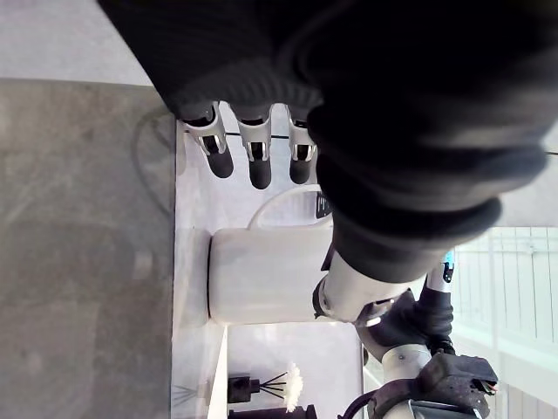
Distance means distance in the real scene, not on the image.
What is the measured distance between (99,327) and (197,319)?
0.046m

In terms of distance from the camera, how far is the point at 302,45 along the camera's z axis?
5.2 centimetres

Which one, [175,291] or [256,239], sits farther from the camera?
[256,239]

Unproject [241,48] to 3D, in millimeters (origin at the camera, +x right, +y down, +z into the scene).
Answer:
(-10, -37, 57)

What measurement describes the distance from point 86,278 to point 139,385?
0.128 ft

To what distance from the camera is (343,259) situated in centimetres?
10.3

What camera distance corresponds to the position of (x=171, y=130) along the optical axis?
0.095 metres

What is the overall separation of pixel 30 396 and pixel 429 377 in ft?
0.993

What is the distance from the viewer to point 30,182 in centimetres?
8.3

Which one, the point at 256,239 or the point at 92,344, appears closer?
the point at 92,344

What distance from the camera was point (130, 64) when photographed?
530 mm

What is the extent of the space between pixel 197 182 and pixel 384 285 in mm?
93

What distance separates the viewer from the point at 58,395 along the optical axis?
0.082 m

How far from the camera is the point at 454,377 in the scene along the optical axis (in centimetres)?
24.6

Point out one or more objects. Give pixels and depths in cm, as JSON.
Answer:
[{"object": "mug", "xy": [269, 276], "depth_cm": 22.9}]

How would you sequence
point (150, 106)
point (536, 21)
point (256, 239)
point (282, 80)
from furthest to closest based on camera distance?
point (256, 239) > point (150, 106) > point (282, 80) > point (536, 21)

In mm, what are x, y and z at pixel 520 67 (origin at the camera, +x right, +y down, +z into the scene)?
(39, -25, 43)

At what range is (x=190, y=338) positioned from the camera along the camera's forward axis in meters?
0.119
